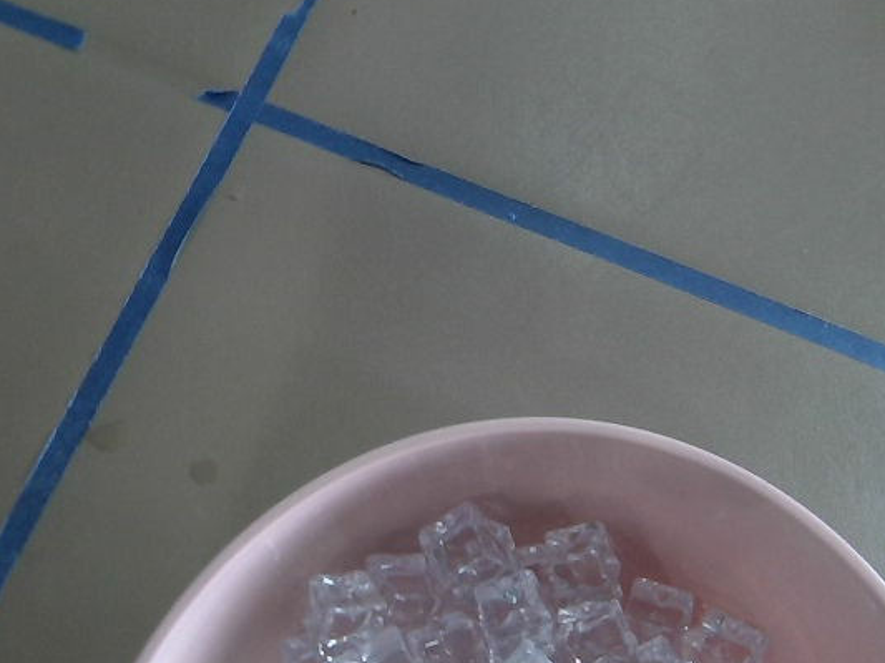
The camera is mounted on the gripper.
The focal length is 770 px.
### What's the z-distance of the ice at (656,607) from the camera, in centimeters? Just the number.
23.1

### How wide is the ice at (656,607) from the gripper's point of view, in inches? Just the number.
0.8

